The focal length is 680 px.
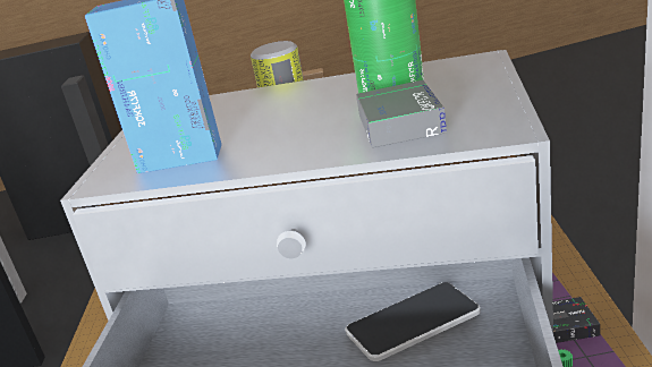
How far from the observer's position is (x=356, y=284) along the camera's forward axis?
842mm

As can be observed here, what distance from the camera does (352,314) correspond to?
0.801 m

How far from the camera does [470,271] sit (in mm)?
819

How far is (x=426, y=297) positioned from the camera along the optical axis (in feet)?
2.606

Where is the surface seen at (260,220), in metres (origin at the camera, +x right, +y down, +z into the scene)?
(-0.065, 0.036, 0.670)

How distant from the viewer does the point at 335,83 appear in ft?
2.863

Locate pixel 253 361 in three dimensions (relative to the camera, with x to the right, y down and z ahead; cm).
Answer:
(-8.1, 20.0, 75.2)

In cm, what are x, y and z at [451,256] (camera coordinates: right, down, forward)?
(12.1, 7.1, 67.0)

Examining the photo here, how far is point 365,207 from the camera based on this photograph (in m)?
0.654

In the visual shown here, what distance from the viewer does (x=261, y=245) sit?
684 millimetres

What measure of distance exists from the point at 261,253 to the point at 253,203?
0.190 ft

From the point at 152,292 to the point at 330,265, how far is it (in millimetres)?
273

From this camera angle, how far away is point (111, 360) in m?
0.711

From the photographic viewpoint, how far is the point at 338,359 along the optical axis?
2.408ft

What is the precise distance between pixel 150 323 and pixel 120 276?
123 mm
